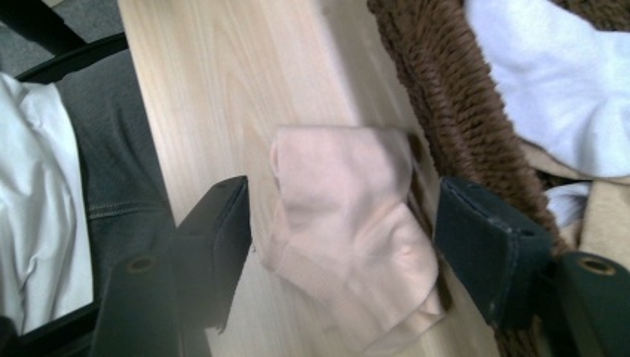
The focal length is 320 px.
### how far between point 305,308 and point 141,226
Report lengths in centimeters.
I'd say 20.8 centimeters.

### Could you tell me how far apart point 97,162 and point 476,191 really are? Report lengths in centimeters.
Looks like 34.5 centimeters.

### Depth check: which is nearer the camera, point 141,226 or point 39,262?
Point 39,262 is closer.

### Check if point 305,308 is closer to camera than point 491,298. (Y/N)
N

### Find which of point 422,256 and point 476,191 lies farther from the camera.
I think point 422,256.

